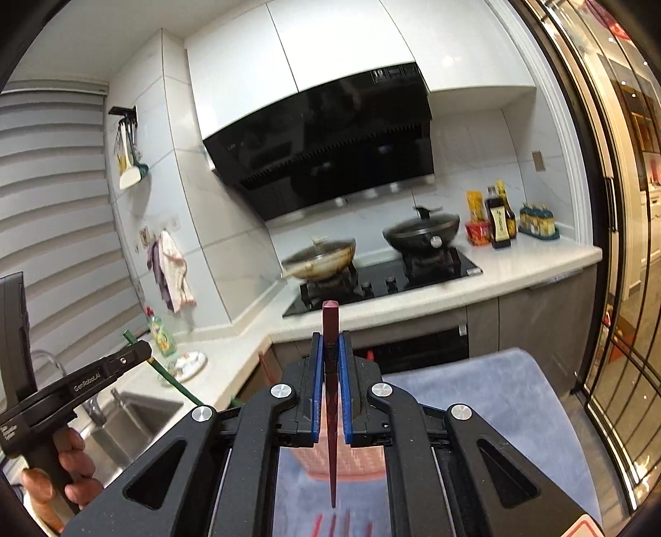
Is the distance from the camera to the surface at x=303, y=367 smaller than the distance from the camera to the pink holder at x=351, y=462?
=> yes
Identify whichever of the surface at x=364, y=240 and the grey mat at x=474, y=396 lies farther from the camera. Answer in a sentence.
=> The surface at x=364, y=240 is further.
What depth would a depth sensor at the camera report for the surface at x=246, y=172? Tell me briefly.
=> Depth: 96.7 cm.
What's the camera depth reading for the surface at x=472, y=159? Answer in a sentence.
=> Its depth is about 106.7 cm.
Identify the one closer to the camera: the surface at x=143, y=337 or the surface at x=507, y=275. Answer in a sentence.
=> Pretty sure it's the surface at x=507, y=275.
Tell me the distance between the camera and the surface at x=486, y=175. Tell me briefly.
=> 107.6 cm, roughly.
